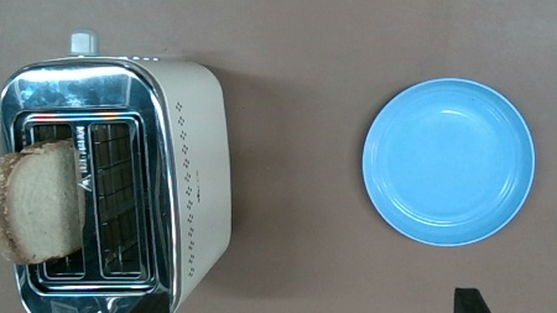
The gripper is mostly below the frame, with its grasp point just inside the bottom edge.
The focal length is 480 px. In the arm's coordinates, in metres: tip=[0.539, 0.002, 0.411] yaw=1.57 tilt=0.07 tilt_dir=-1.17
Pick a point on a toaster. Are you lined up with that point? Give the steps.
Toaster: pixel (141, 120)
Going straight down, the gripper lands at: (359, 132)
Offset right in the picture ≈ -0.178 m
Offset up in the picture ≈ 0.037 m
Picture right, in the arm's axes = (cos(yaw), sin(yaw)) = (cos(1.57), sin(1.57)) = (0.001, 1.000)
Picture up, in the arm's axes = (-sin(yaw), cos(yaw)) = (-1.000, 0.001)
Move = offset right * picture right + offset up * picture up = -0.178 * (0.001, 1.000) + 0.037 * (-1.000, 0.001) = (-0.037, -0.178) m
New position = tip + move = (0.539, 0.002) + (-0.037, -0.178) = (0.502, -0.176) m
Distance to move = sqrt((-0.037)^2 + (-0.178)^2) = 0.182 m
Lined up (within 0.02 m)? 0.182 >= 0.02, so no
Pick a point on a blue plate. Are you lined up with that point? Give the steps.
Blue plate: pixel (447, 149)
Going straight down, the gripper lands at: (359, 132)
Offset right in the picture ≈ 0.104 m
Offset up in the picture ≈ -0.020 m
Picture right, in the arm's axes = (cos(yaw), sin(yaw)) = (cos(1.57), sin(1.57)) = (0.001, 1.000)
Picture up, in the arm's axes = (-sin(yaw), cos(yaw)) = (-1.000, 0.001)
Move = offset right * picture right + offset up * picture up = 0.104 * (0.001, 1.000) + (-0.020) * (-1.000, 0.001) = (0.020, 0.104) m
New position = tip + move = (0.539, 0.002) + (0.020, 0.104) = (0.559, 0.106) m
Distance to move = sqrt(0.020^2 + 0.104^2) = 0.106 m
Lined up (within 0.02 m)? 0.106 >= 0.02, so no
